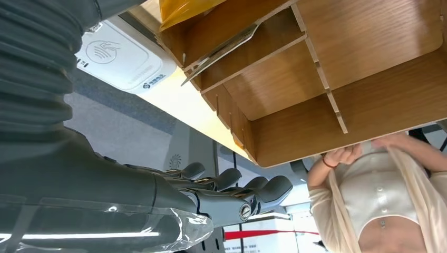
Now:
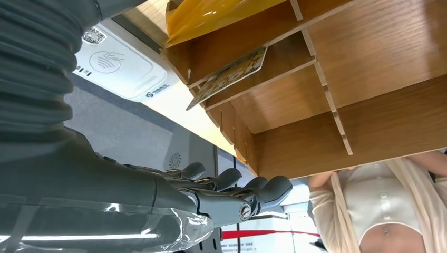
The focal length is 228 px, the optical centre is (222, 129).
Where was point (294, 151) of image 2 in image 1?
[290, 134]
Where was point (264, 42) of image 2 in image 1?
[256, 19]
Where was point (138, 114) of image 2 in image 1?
[137, 117]
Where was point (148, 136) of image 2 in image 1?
[148, 139]
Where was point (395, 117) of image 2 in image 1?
[387, 95]
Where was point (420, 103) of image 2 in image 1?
[411, 80]
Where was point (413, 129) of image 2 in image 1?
[405, 105]
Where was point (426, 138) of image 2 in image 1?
[418, 113]
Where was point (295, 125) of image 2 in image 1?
[291, 109]
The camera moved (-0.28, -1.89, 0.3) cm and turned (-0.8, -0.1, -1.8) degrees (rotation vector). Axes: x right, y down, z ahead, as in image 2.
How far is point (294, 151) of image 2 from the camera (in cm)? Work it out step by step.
In image 1: (290, 134)
Lens distortion: small
Corrected for the turn = (290, 134) rotated by (0.8, 0.1, 1.8) degrees = (290, 133)
Disparity in y = 133 − 151 = -18 px
Pixels from centre = 133 − 129 = 4 px
Depth = (focal length × move down − pixels from centre × move ahead) ÷ disparity = (228 × (-1.89) − 4 × 0.3) ÷ (-18) = (-430.92 − 1.2) ÷ (-18) = -432.12 ÷ (-18) = 24.0 cm
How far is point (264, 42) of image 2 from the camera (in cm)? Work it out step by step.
In image 1: (256, 19)
Lens distortion: small
Corrected for the turn = (256, 19) rotated by (0.8, 0.1, 1.8) degrees = (260, 16)
Disparity in y = 16 − 42 = -26 px
Pixels from centre = 16 − 129 = -113 px
Depth = (focal length × move down − pixels from centre × move ahead) ÷ disparity = (228 × (-1.89) − (-113) × 0.3) ÷ (-26) = (-430.92 − (-33.9)) ÷ (-26) = -397.02 ÷ (-26) = 15.3 cm
